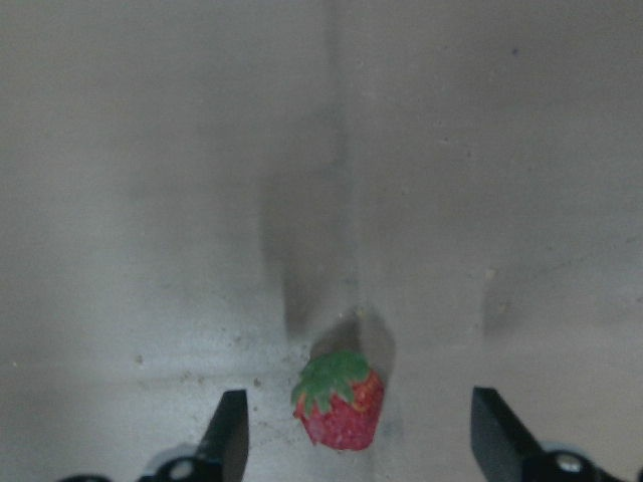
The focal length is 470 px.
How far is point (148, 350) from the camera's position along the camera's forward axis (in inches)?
7.04

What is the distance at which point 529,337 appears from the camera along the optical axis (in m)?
0.173

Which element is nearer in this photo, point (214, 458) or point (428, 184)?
point (214, 458)

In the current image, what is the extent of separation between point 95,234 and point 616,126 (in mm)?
190

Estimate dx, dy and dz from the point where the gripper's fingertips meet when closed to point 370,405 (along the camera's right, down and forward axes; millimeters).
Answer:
(4, -1, 1)

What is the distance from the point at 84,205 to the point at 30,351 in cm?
6.3

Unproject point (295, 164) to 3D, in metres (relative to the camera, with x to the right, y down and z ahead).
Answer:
(-0.010, -0.028, 0.166)

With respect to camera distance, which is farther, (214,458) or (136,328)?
(136,328)

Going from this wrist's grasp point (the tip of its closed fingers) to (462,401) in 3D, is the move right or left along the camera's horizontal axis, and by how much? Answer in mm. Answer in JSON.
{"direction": "right", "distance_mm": 41}

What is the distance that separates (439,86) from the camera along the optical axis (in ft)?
0.527

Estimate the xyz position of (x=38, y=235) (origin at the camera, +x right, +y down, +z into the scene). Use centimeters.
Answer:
(-10.6, -0.3, 17.4)

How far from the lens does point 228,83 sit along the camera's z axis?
163mm

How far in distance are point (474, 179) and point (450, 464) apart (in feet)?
0.362

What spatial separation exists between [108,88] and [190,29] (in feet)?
0.118

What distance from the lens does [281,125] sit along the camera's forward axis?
16.4 cm

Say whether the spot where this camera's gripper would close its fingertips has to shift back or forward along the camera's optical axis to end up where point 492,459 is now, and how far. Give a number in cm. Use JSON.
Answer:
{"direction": "back", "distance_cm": 2.9}

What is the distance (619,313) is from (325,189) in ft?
0.386

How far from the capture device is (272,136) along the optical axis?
0.542 feet

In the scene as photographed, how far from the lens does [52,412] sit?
0.185 m

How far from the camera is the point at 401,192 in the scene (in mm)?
167

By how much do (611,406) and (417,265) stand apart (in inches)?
3.66

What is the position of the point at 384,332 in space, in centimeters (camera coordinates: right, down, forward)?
(2.3, 3.4, 17.5)

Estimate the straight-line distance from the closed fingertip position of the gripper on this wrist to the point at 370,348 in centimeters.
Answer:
2.4

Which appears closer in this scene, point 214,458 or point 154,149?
point 214,458

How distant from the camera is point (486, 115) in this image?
16.2cm
